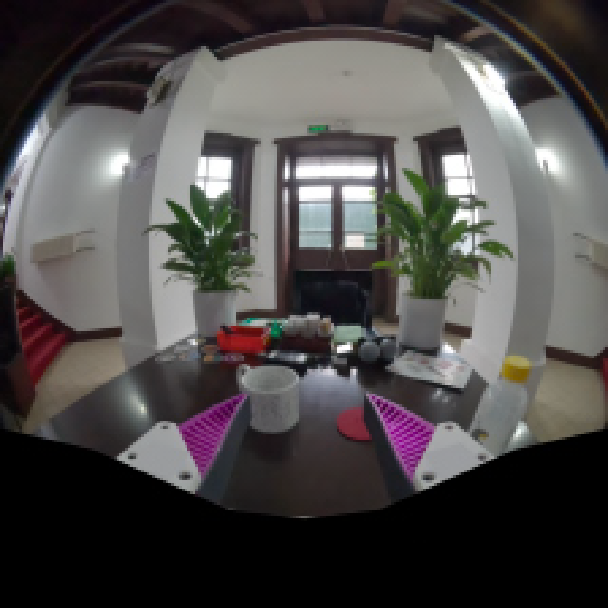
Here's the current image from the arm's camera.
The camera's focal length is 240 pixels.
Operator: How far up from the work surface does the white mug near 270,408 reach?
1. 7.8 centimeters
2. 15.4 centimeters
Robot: 1
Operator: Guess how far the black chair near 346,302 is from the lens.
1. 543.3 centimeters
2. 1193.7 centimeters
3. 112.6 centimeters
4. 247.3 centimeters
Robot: 3
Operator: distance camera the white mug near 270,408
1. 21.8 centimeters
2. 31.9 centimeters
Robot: 2
